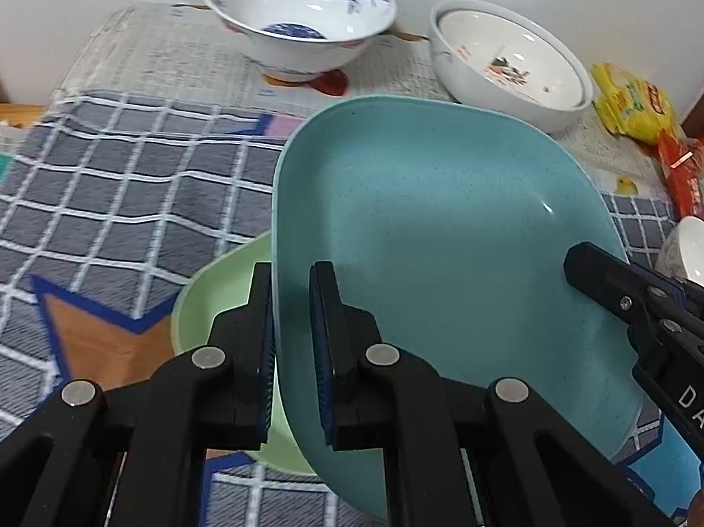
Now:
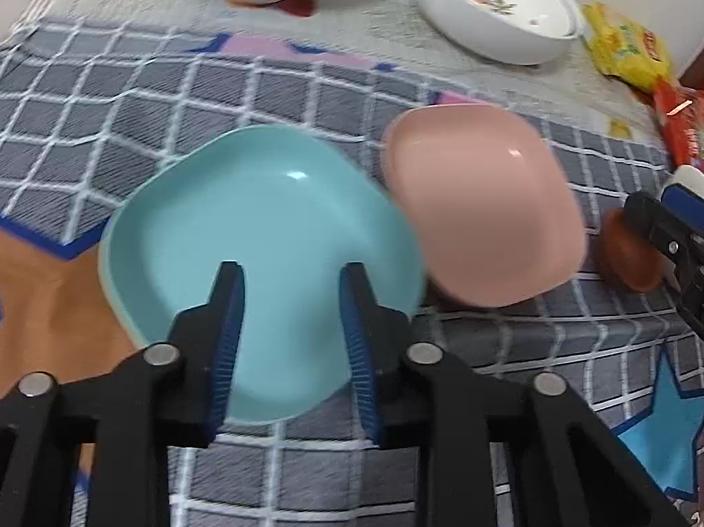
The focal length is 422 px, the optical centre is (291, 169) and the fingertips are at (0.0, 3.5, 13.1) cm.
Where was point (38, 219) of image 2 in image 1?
[107, 296]
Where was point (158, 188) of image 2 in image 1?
[223, 268]
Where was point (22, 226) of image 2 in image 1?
[92, 301]
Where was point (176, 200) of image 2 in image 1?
[238, 278]
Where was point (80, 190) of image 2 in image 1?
[146, 268]
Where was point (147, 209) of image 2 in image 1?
[213, 288]
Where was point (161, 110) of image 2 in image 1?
[217, 192]
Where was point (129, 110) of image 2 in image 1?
[186, 191]
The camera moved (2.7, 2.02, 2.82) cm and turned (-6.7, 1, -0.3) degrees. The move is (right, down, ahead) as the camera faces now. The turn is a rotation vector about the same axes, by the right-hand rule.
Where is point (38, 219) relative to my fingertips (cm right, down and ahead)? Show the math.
Same point in image 1: (107, 296)
Lens distortion: too large to triangulate
Depth ≈ 20.2 cm
Right of the camera ≈ -14.0 cm
Down from the camera ≈ 2.8 cm
Offset = (right, down, depth) - fingertips = (-14.0, 2.8, 20.2) - (0.0, 3.5, 13.1) = (-14.0, -0.7, 7.1) cm
Between the fingers? no
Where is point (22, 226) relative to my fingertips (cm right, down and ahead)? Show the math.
Same point in image 1: (92, 301)
Lens distortion: too large to triangulate
Depth ≈ 19.8 cm
Right of the camera ≈ -14.9 cm
Down from the camera ≈ 3.2 cm
Offset = (right, down, depth) - fingertips = (-14.9, 3.2, 19.8) - (0.0, 3.5, 13.1) = (-14.9, -0.3, 6.7) cm
Between the fingers? no
